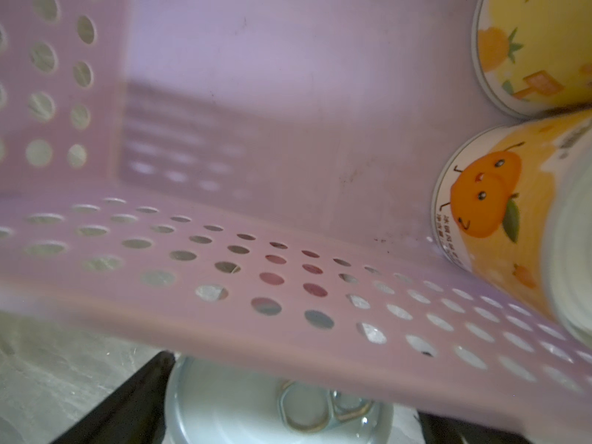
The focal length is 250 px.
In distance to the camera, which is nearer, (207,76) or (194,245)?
(194,245)

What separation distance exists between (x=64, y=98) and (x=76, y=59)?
0.049 feet

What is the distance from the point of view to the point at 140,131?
12.3 centimetres

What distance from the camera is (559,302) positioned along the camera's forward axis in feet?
0.256

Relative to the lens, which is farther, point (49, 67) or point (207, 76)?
point (207, 76)

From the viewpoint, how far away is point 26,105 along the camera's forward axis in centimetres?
8.1

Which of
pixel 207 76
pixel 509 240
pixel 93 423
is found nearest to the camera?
pixel 93 423

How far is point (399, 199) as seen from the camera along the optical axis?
0.435ft

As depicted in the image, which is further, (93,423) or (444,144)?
(444,144)

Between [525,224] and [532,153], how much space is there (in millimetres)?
24

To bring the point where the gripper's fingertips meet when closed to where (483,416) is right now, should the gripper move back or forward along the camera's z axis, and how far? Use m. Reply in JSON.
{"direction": "back", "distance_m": 0.034}

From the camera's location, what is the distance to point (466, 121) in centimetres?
12.6

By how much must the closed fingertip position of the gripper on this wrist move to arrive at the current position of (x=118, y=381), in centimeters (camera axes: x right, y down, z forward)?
(-10.9, 4.2, 5.7)

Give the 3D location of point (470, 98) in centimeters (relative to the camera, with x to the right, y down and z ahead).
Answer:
(8.5, -5.6, 12.4)

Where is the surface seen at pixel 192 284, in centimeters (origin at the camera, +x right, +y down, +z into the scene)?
(-2.9, 1.6, 6.9)

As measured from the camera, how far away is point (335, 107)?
123mm

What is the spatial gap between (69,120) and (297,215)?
0.104 metres

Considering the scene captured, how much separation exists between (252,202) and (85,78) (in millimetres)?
83

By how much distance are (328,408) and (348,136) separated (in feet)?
0.355

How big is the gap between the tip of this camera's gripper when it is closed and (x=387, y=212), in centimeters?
8.4

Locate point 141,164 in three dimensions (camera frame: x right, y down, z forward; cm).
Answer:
(-7.9, -2.8, 12.5)

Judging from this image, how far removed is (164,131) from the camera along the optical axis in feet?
0.403

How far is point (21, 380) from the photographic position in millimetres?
150

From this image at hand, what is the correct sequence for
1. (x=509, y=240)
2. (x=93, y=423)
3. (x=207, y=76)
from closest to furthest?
1. (x=93, y=423)
2. (x=509, y=240)
3. (x=207, y=76)

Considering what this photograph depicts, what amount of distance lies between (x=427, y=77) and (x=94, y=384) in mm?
249

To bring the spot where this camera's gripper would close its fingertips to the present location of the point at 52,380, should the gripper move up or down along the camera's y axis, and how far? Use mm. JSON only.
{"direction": "down", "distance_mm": 41}

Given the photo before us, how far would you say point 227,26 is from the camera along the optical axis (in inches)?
4.53
